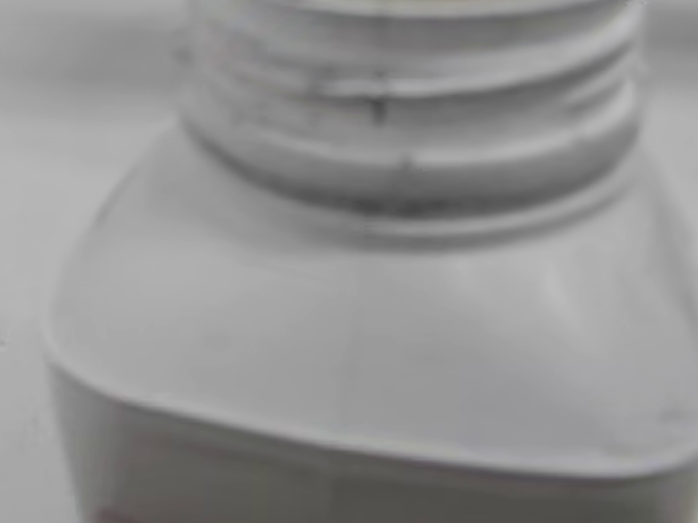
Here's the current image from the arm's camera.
Range to the point at (31, 367)?

7.6 inches.

Please report the distance between the lens and the point at (107, 119).

10.8 inches.

Depth-wise, which is further back, the point at (696, 232) or the point at (27, 391)?

The point at (696, 232).

Out of the point at (151, 69) and the point at (47, 310), which is closer in?

The point at (47, 310).

Is distance camera to the point at (59, 190) smaller than 20 inches? True or false?

True.

